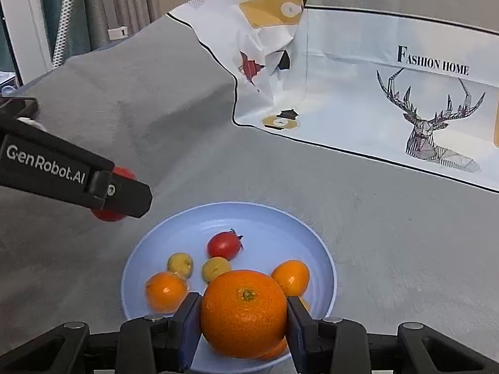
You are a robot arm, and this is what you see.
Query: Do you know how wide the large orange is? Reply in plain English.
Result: The physical width of the large orange comes out to 30mm.
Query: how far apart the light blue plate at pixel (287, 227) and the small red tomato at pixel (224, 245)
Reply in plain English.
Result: distance from the light blue plate to the small red tomato is roughly 69mm
